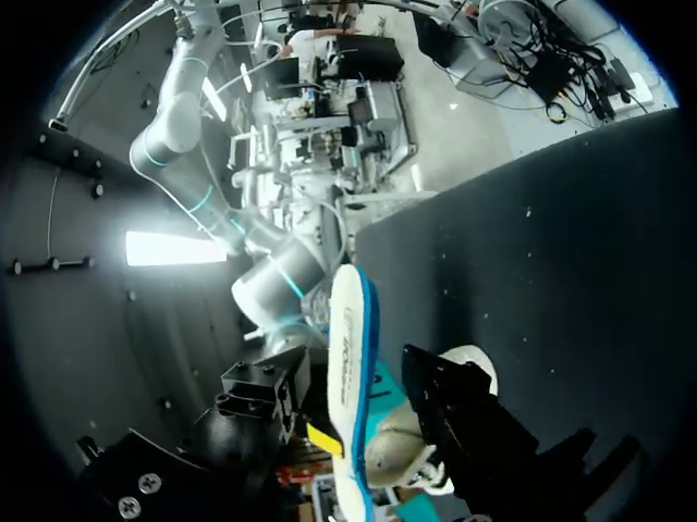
<question>What's the camera depth reading for the point at (285, 181), in feet? A rough figure will do. Tell me briefly.</question>
<answer>7 feet or so.</answer>
<question>Give the depth of the point at (316, 187) relative to the camera. Answer in feet. A rough figure will do. Answer in a sentence.</question>
<answer>Its depth is about 14 feet.</answer>
<question>So which is further, the point at (243, 347) or the insole at (345, 358)? Answer in a sentence.</question>
<answer>The point at (243, 347) is the more distant one.</answer>
<question>Which is nearer to the camera, would you say: the point at (369, 79) or the point at (222, 362)? Tell me briefly.</question>
<answer>Should be the point at (369, 79).</answer>
<question>Find the distance between the point at (317, 85) and the camera. Answer in feet. A rough figure will do. Answer in a sentence.</question>
<answer>That's 5 feet.</answer>
<question>Determine whether the point at (472, 216) is located at a distance greater than 1 foot from the camera.</question>
<answer>no</answer>
